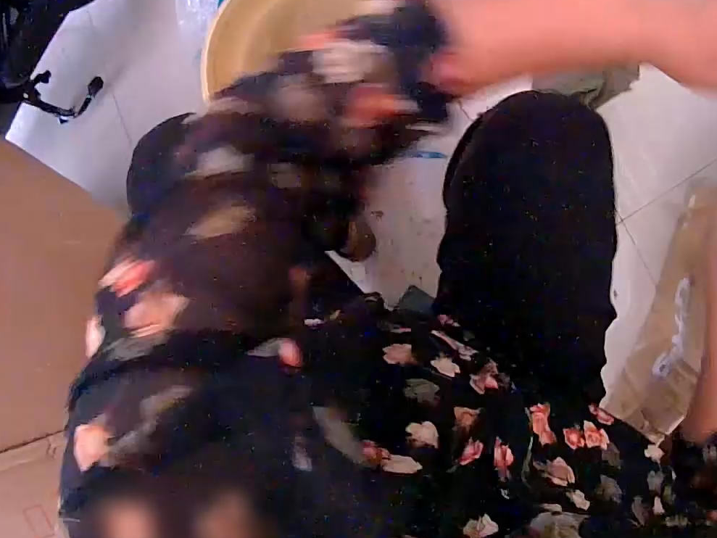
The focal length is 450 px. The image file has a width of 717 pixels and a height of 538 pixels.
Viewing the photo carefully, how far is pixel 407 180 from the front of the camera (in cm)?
79.8

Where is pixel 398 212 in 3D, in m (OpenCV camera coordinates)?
(0.072, -0.101, 0.795)

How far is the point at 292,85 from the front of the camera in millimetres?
205

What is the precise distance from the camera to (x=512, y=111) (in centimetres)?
31.8

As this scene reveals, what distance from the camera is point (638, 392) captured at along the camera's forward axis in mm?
659

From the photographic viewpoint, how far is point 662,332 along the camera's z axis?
0.634 m

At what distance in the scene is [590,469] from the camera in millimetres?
240

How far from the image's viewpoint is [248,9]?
2.234 ft

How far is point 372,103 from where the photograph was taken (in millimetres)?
205

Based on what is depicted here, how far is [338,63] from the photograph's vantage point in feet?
0.647
